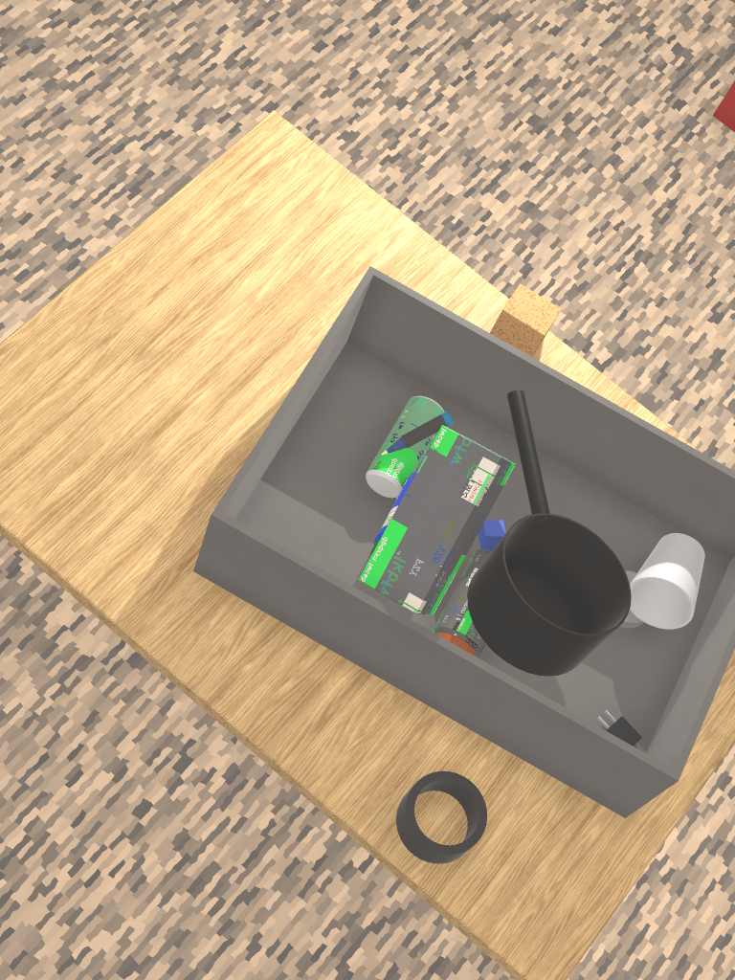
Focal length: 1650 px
Prompt: How much farther into the scene does the surface at (628, 378) lie than the charger @ (621, 729)?
Response: Approximately 1.17 m.

Prompt: Camera-to-pot @ (546, 579) range?
Response: Approximately 2.02 m.

Prompt: camera to the surface at (385, 325) distance pls
Response: Approximately 2.11 m.

